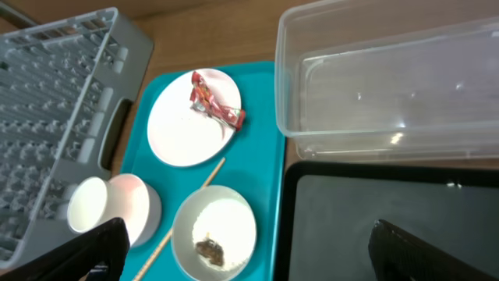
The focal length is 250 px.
Query: move needed by the fingertips to reach the wooden chopstick, gripper frame
Result: 5.4 inches left, 9.6 inches down, 8.2 inches forward
Query: To center the gripper on the smooth white plate at 188,136, go left or right?
Result: left
Query: Distance from the end of the fingers to the teal tray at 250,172, please.
Result: about 11.5 inches
